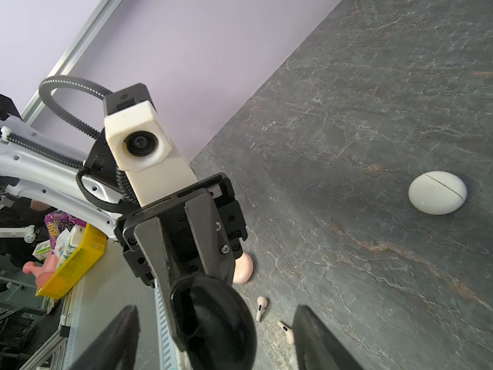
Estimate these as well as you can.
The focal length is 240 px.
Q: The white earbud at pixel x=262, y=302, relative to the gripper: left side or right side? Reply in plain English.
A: From what I can see, right.
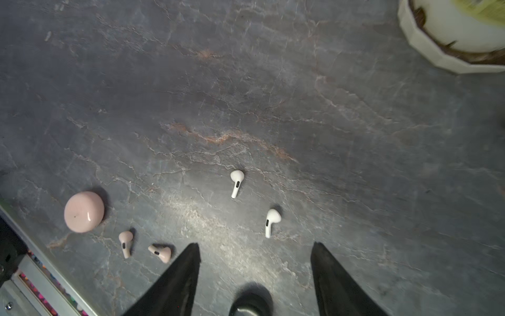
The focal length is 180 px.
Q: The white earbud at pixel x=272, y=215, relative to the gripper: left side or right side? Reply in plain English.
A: From what I can see, right.
